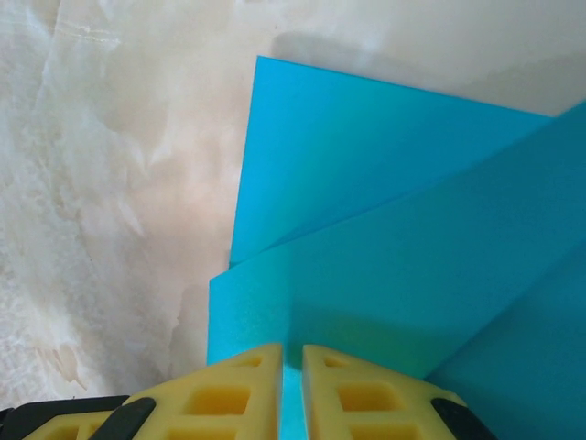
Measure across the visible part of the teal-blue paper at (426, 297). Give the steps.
True span ~ 3.1 cm
Opposite edges: (384, 205), (452, 353)
Span in pixels = sqrt((452 - 384)**2 + (353 - 205)**2) = 163 px
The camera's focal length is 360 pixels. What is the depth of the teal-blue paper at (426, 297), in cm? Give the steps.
Depth = focal length * true span / span in pixels = 360 * 3.1 / 163 = 6.8 cm
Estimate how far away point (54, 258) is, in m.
0.194
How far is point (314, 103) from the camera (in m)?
0.075
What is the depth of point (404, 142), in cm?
6.5
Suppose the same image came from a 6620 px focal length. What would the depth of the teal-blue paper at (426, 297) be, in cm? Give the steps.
Depth = focal length * true span / span in pixels = 6620 * 3.1 / 163 = 125.9 cm
